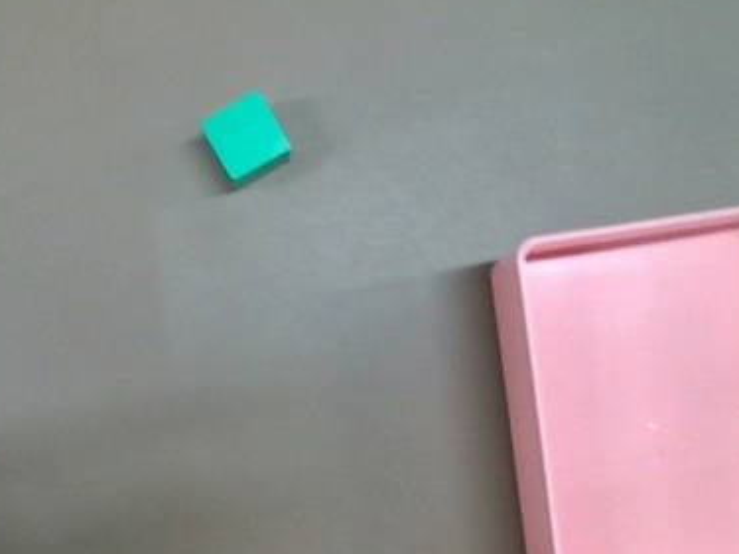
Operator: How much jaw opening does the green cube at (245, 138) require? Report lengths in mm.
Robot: Approx. 52 millimeters
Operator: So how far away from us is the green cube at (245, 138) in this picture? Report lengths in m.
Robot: Approx. 0.551 meters
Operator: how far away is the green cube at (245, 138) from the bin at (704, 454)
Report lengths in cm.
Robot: Approx. 43.9 centimeters
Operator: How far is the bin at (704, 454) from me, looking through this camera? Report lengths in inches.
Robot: Approx. 23.9 inches
